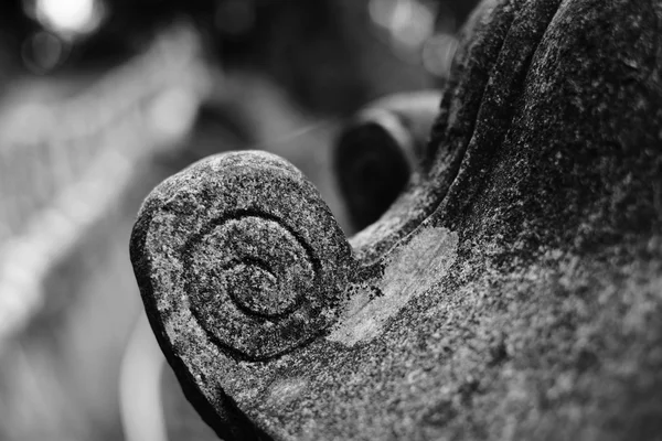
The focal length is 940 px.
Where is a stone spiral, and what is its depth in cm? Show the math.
Pixel: (242, 256)
Endpoints: (140, 216), (341, 293)
Span in pixels = sqrt((341 - 140)^2 + (293 - 216)^2) = 215 px
True span ≈ 11.0 cm
Depth = focal length * true span / span in pixels = 940 * 11.0 / 215 = 48.1 cm
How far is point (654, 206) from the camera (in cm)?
41.7
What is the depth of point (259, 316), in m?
0.48
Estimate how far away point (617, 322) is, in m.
0.40
